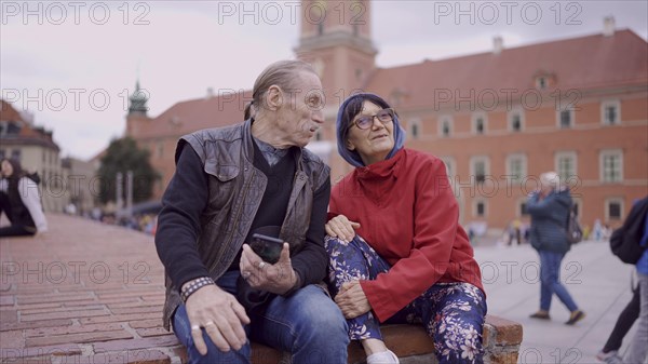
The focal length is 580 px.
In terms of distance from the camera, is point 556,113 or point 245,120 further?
point 556,113

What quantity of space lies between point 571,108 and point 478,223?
10007 millimetres

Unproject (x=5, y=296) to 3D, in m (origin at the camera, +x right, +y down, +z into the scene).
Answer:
(-2.22, 0.80, 4.07)

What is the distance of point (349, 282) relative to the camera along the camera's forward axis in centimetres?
248

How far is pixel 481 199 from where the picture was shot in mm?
42562

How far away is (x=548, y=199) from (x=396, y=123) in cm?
466

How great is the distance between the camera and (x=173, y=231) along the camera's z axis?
2.13m

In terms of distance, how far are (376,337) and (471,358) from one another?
387 mm

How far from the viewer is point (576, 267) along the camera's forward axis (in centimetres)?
1086

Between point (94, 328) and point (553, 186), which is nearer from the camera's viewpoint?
point (94, 328)

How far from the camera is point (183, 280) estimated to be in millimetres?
2012

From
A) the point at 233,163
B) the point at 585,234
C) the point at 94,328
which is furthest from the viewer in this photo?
the point at 585,234

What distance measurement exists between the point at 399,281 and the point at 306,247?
1.38 feet

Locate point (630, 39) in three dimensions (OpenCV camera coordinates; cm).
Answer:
(1986, -925, 3784)

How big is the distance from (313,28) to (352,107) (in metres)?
47.3

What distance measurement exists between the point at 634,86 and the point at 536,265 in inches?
1103

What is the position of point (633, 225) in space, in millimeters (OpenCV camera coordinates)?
(2430, 339, 4582)

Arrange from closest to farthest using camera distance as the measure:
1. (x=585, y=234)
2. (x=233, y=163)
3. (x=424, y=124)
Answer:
(x=233, y=163)
(x=585, y=234)
(x=424, y=124)

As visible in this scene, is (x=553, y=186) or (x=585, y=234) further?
(x=585, y=234)

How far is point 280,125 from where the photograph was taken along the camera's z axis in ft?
8.27

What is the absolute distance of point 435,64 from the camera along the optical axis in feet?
156

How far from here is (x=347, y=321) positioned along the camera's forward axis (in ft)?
7.95

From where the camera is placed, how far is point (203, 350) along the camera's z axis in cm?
193
